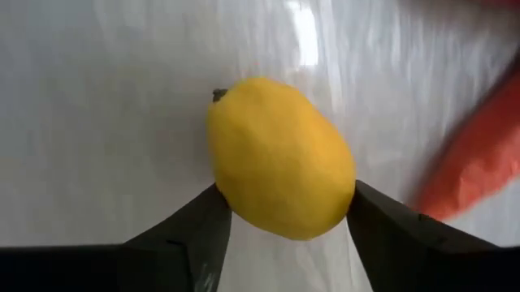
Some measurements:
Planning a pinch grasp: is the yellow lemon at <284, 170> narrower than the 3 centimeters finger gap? nope
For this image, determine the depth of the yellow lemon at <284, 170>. about 8.2 centimeters
